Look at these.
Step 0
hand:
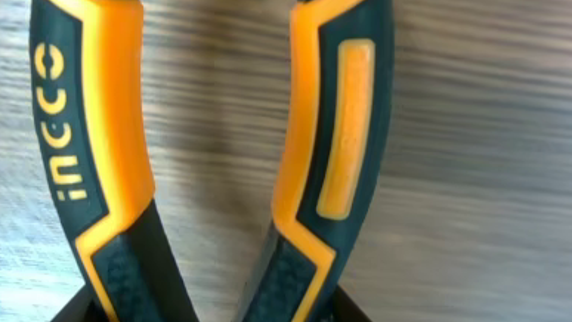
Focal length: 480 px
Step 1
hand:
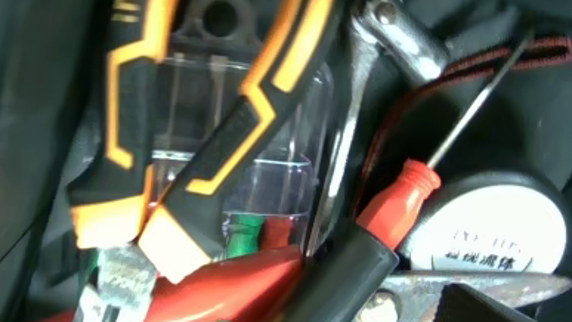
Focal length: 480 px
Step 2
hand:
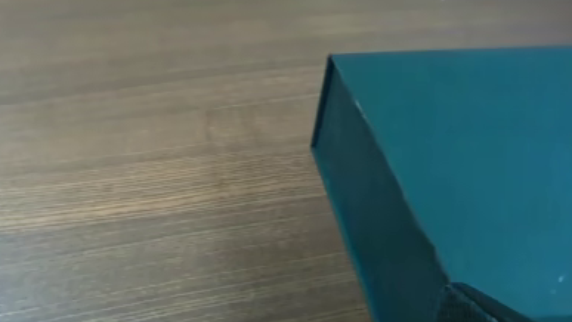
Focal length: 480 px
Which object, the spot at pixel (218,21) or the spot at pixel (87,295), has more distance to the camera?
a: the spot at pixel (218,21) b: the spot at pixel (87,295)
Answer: a
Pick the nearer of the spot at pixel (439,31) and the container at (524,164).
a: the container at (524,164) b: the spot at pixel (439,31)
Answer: a
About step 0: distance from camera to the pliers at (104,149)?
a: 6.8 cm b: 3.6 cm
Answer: a
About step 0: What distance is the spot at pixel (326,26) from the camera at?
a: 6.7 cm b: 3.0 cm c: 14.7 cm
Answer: a
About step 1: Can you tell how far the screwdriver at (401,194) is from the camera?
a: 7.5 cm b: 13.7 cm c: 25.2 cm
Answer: b
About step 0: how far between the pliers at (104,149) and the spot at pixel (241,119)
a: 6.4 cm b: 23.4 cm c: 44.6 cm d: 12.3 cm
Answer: a
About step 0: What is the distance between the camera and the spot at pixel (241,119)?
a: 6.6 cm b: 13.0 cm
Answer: b
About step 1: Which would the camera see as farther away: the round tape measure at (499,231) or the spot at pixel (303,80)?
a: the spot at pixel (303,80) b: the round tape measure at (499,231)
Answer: b
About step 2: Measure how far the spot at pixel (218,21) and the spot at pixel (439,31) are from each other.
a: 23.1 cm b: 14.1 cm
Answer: a
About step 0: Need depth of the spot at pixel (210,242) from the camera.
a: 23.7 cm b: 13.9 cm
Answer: b
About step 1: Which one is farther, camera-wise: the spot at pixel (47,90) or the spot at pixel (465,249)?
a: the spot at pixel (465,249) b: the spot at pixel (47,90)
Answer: a
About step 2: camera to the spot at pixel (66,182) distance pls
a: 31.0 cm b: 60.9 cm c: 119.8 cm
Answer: a
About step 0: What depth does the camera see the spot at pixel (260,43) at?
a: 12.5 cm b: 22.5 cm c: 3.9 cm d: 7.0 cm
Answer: a
